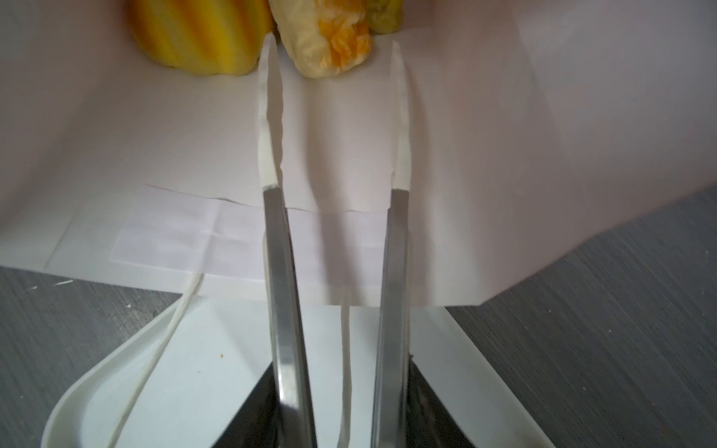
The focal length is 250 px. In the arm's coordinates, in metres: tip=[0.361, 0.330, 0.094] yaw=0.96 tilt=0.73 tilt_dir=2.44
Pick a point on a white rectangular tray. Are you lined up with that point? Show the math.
White rectangular tray: at (215, 360)
Where the gripper would land if it went straight down: (330, 339)
Gap right in the image ≈ -0.071 m
Gap up in the image ≈ -0.010 m
Image right, in the arm's axes = (cos(yaw), sin(yaw)) = (cos(0.96), sin(0.96)) = (0.574, 0.819)
Image up, in the arm's axes = (-sin(yaw), cos(yaw)) = (-0.819, 0.574)
Move = gap right × image right + gap up × image up = -0.071 × (0.574, 0.819) + (-0.010) × (-0.819, 0.574) = (-0.033, -0.064) m
Target = tip + move = (0.361, 0.330) + (-0.033, -0.064) = (0.328, 0.266) m
Distance to move = √((-0.033)² + (-0.064)²) = 0.072 m
Lined up (within 0.02 m)? 0.072 ≥ 0.02, so no
